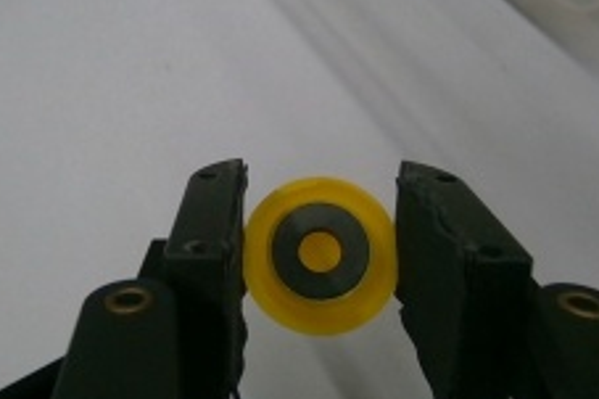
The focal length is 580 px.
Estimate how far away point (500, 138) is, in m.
0.163
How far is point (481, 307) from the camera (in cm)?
6.9
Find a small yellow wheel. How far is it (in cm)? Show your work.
Location: (320, 254)
Edge pixels: (319, 178), (319, 334)
Apparent size = 334 - 178 = 156 px
Actual size: about 2.3 cm
Distance = focal length * actual size / apparent size = 580 * 2.3 / 156 = 8.6 cm
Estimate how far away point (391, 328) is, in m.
0.140
